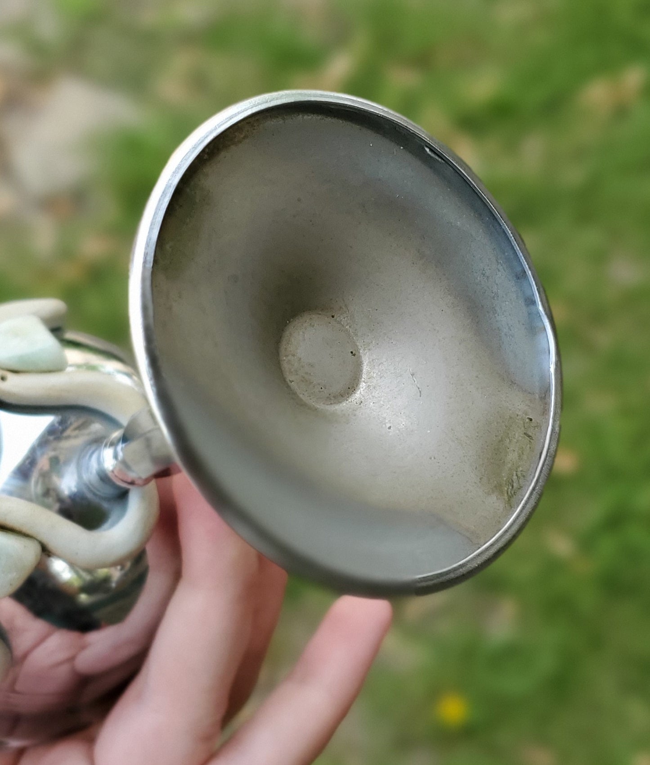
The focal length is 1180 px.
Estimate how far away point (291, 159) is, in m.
0.180
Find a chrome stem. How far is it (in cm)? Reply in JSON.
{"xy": [128, 458], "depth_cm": 18.1}
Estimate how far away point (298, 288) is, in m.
0.185
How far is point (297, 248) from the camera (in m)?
0.182
